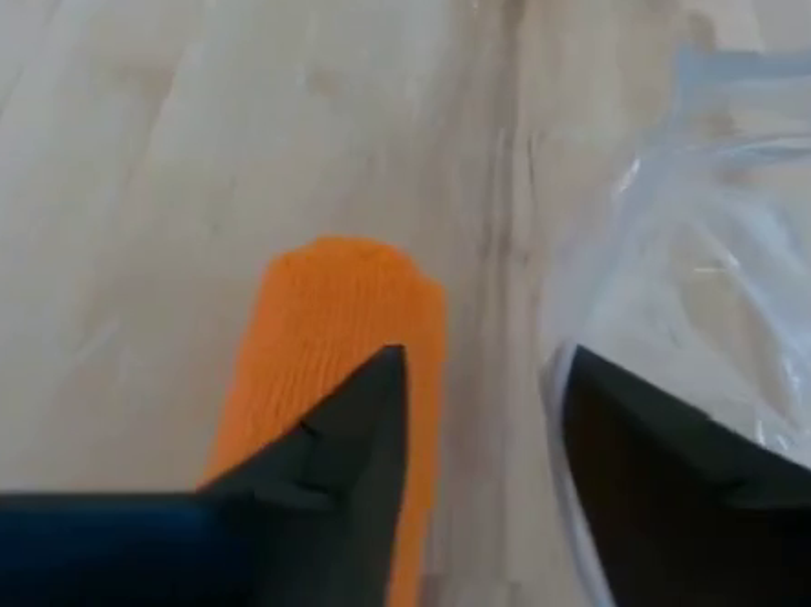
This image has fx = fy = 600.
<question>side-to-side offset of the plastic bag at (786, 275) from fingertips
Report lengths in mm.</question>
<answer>Right 135 mm</answer>
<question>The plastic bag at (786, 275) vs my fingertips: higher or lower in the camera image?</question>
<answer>Higher</answer>
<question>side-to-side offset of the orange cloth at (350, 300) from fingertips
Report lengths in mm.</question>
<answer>Left 31 mm</answer>
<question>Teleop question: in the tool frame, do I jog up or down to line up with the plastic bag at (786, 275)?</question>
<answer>Down</answer>
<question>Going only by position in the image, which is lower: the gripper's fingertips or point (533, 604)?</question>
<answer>Point (533, 604)</answer>
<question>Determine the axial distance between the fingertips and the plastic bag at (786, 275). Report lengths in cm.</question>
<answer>12.9 cm</answer>
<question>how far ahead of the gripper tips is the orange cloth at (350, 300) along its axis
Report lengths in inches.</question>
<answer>2.0 in</answer>
